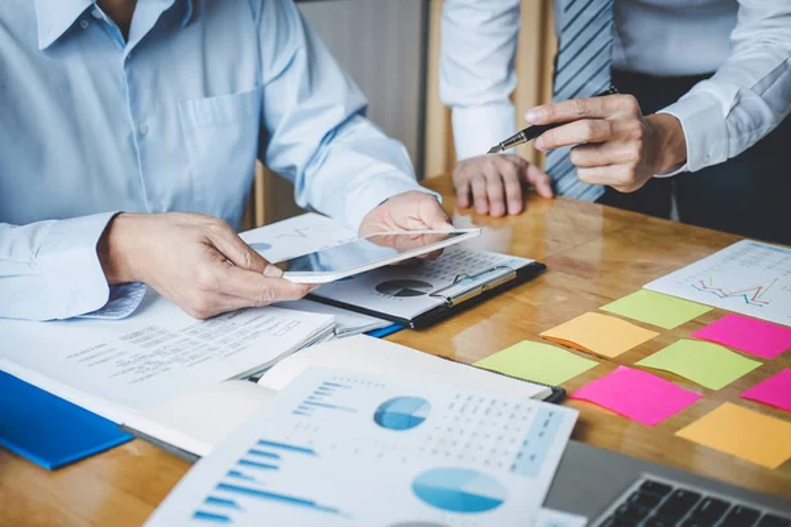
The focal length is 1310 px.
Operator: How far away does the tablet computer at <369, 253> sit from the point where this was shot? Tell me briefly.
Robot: That's 4 ft.
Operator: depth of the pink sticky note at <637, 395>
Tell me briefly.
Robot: It's 4 ft away.
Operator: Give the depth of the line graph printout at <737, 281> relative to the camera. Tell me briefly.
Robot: Approximately 4 ft.
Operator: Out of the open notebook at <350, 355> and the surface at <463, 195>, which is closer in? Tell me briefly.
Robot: Going with the open notebook at <350, 355>.
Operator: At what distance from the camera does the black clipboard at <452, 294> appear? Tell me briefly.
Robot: Its depth is about 4 ft.
